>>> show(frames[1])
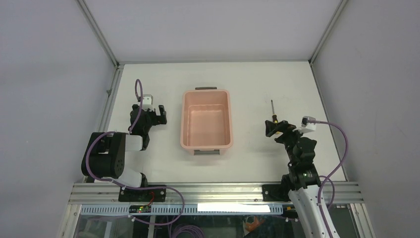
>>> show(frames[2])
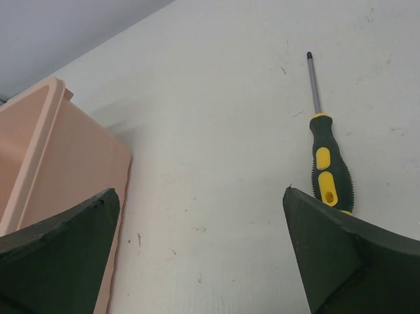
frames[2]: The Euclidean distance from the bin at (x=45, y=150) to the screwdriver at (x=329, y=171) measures 26 centimeters.
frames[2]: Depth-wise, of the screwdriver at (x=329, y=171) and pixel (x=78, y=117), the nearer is the screwdriver at (x=329, y=171).
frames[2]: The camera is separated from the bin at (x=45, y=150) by 26 centimeters.
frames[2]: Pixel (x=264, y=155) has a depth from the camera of 30 centimeters.
